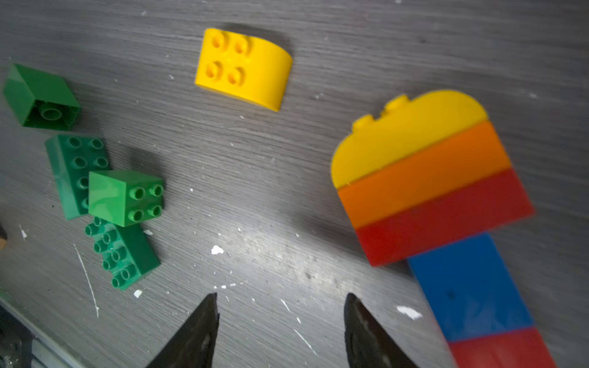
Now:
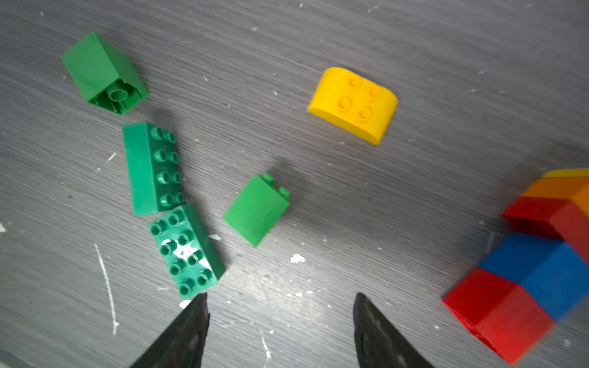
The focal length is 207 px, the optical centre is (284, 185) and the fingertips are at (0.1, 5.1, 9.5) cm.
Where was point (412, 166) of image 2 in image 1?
[323, 129]
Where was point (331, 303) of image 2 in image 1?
[254, 296]
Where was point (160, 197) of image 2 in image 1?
[82, 201]
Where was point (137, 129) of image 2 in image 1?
[52, 142]
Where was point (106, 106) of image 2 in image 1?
[47, 126]
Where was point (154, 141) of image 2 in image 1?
[70, 151]
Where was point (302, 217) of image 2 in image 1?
[214, 207]
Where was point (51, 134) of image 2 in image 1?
[34, 157]
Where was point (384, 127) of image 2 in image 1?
[277, 87]
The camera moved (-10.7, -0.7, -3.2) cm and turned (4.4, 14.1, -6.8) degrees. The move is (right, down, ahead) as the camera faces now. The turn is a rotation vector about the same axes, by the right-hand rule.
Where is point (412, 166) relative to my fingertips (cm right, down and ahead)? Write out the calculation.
Match in image 1: (323, 129)
Lens distortion: small
With the camera's turn undone = (323, 129) rotated by (-4.4, -14.1, 6.8) degrees = (277, 148)
Disparity in x = 277 − 412 = -135 px
Pixels from centre = 277 − 284 = -7 px
Depth = (focal length × move right − pixels from centre × move ahead) ÷ disparity = (207 × (-10.7) − (-7) × (-3.2)) ÷ (-135) = (-2214.9 − 22.4) ÷ (-135) = -2237.3 ÷ (-135) = 16.6 cm
Right of the camera = (x − centre x) × depth ÷ focal length = (412 − 284) × 16.6 ÷ 207 = 10.3 cm
Down from the camera = (y − centre y) × depth ÷ focal length = (166 − 185) × 16.6 ÷ 207 = -1.5 cm
Offset = (right, down, depth) − fingertips = (10.3, -1.5, 16.6) − (0.1, 5.1, 9.5) = (10.2, -6.6, 7.1) cm
Is that point where the fingertips would close? no
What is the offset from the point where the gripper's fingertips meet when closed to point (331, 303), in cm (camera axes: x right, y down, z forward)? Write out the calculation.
Match in image 1: (254, 296)
Lens distortion: small
With the camera's turn undone = (254, 296) rotated by (-4.4, -14.1, 6.8) degrees = (180, 319)
Disparity in x = 180 − 331 = -151 px
Pixels from centre = 180 − 284 = -104 px
Depth = (focal length × move right − pixels from centre × move ahead) ÷ disparity = (207 × (-10.7) − (-104) × (-3.2)) ÷ (-151) = (-2214.9 − 332.8) ÷ (-151) = -2547.7 ÷ (-151) = 16.9 cm
Right of the camera ≈ 3.8 cm
Down from the camera ≈ 9.1 cm
Offset = (right, down, depth) − fingertips = (3.8, 9.1, 16.9) − (0.1, 5.1, 9.5) = (3.7, 4.0, 7.4) cm
Is that point where the fingertips would close? no
